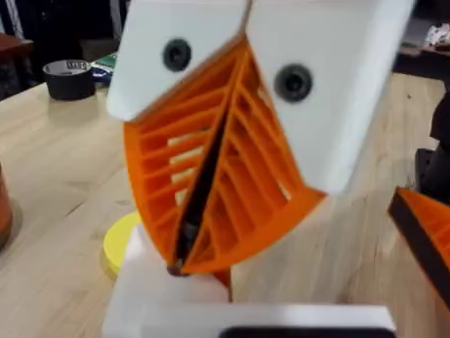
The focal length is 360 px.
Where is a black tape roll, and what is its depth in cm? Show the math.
Pixel: (67, 72)
Opposite edges: (47, 83), (91, 76)
Size in pixels = √((91 − 47)² + (83 − 76)²) = 45 px
Actual size ≈ 7.8 cm
Depth = focal length × actual size / size in pixels = 360 × 7.8 / 45 = 62.4 cm
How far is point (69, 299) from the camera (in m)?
0.323
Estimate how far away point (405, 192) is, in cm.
19.2
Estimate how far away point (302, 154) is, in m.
0.117
